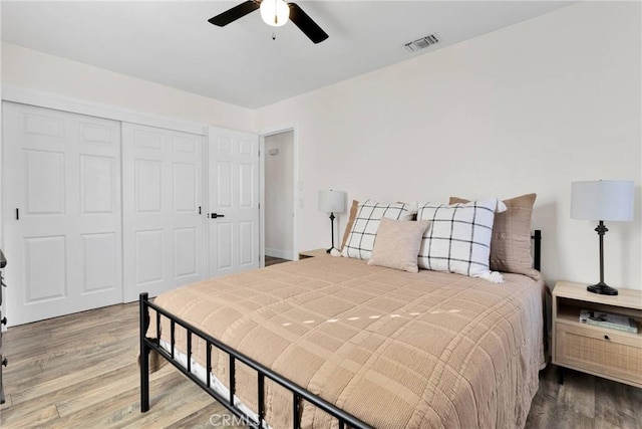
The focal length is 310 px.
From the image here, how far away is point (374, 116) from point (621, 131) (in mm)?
1886

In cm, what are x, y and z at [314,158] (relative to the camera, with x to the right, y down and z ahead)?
(-8, -69, 379)

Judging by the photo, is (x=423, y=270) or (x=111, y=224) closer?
(x=423, y=270)

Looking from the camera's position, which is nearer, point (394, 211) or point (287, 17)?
point (287, 17)

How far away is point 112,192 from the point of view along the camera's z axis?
327 centimetres

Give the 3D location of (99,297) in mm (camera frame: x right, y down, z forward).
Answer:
(-2272, 855, 3191)

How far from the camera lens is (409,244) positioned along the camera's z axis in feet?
6.81

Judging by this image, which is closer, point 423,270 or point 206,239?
point 423,270

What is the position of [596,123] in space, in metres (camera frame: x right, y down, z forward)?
(1.81, -0.60, 2.04)

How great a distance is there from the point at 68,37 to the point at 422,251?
3283 millimetres

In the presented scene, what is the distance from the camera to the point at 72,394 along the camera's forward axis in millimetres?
1756

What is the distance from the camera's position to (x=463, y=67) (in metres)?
2.61

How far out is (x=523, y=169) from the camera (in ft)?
7.59

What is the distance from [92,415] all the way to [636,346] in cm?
284

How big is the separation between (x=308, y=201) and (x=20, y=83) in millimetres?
2899

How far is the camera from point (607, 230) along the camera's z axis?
1.89 m

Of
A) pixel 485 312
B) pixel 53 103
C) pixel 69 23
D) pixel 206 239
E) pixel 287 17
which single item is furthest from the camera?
pixel 206 239

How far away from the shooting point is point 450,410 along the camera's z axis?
77 cm

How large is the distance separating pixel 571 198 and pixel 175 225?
3779mm

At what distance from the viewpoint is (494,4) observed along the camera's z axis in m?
2.12

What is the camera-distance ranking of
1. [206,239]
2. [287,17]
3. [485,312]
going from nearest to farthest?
[485,312]
[287,17]
[206,239]

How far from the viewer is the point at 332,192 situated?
3.31 meters

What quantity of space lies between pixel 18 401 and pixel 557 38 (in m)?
4.03
